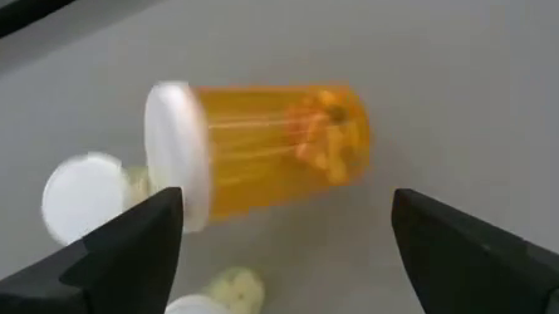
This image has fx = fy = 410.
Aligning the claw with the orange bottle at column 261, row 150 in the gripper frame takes 7 millimetres to the left and 9 millimetres up.
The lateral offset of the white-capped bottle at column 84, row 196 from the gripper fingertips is 58 millimetres to the left.
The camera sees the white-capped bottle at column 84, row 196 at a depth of 115 millimetres.
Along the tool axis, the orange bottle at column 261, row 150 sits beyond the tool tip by 18 millimetres.
